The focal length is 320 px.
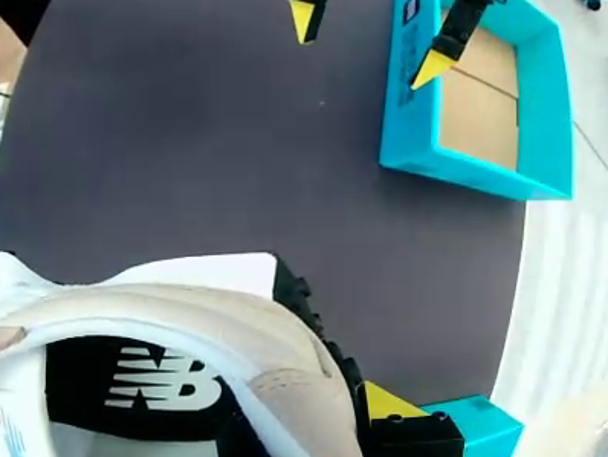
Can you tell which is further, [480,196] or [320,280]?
[480,196]

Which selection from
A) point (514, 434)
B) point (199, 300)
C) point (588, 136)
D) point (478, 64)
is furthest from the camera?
point (588, 136)

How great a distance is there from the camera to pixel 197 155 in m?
0.418

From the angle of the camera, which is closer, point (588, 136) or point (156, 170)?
point (156, 170)

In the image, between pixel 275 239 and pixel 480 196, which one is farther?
pixel 480 196

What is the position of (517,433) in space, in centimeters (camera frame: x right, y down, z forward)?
(37.8, 36.3, 39.7)

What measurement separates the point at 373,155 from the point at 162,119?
311 millimetres

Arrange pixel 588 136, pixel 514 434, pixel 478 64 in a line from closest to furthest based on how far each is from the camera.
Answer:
pixel 514 434 < pixel 478 64 < pixel 588 136

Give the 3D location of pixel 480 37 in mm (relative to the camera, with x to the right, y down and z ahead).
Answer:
(334, -401, 495)

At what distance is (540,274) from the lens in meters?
1.527

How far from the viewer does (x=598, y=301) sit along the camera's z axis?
1716mm

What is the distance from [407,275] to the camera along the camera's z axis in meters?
0.482

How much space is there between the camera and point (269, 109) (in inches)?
17.12

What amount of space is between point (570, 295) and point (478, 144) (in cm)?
196.7

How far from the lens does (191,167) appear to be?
41.7 centimetres

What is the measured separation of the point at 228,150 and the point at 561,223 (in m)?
2.040

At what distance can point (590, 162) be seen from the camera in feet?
5.290

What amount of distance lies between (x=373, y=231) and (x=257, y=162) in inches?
7.67

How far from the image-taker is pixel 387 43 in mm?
464

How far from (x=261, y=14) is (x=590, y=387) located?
3.503m

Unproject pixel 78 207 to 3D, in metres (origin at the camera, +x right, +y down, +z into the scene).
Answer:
(-0.328, -0.041, 0.385)

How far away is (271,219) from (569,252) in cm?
211.2

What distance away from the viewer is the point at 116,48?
1.260 ft
